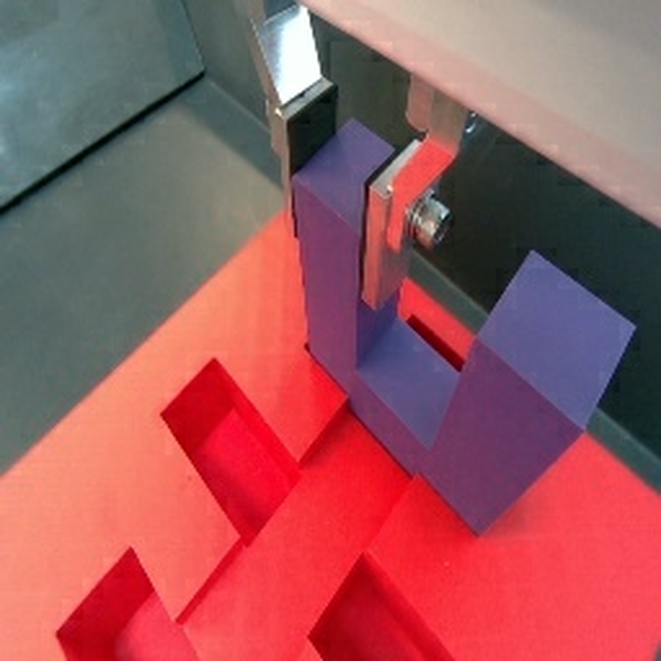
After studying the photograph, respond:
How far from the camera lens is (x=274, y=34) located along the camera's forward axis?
0.394ft

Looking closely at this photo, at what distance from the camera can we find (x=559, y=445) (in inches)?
4.11

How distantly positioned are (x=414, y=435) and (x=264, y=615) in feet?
0.273

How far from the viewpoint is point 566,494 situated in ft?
0.563

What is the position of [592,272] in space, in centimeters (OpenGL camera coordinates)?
(15.2, 2.4, -22.5)

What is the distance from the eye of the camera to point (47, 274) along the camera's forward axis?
0.304 metres

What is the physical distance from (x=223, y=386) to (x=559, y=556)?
0.169m

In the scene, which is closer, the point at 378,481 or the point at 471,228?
the point at 378,481

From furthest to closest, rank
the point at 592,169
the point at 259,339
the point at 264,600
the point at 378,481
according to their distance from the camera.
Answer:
1. the point at 259,339
2. the point at 378,481
3. the point at 264,600
4. the point at 592,169

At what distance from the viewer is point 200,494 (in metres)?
0.177

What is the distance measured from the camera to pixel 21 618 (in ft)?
0.518

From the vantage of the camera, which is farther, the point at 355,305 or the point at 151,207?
the point at 151,207

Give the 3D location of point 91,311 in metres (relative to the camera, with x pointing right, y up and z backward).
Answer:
(-0.167, 0.010, -0.289)

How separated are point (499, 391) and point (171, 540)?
13.8 centimetres

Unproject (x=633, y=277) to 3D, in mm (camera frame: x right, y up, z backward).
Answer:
(165, 21, -212)

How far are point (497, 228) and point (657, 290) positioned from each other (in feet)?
0.282

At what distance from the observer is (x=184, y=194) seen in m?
0.337

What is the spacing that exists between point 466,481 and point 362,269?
0.073 metres

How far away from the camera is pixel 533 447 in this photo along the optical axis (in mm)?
113

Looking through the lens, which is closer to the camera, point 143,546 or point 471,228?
point 143,546

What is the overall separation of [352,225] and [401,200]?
21 millimetres

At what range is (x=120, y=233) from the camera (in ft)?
1.051

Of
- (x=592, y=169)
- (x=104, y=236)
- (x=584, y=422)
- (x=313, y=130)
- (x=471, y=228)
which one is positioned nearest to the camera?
(x=592, y=169)
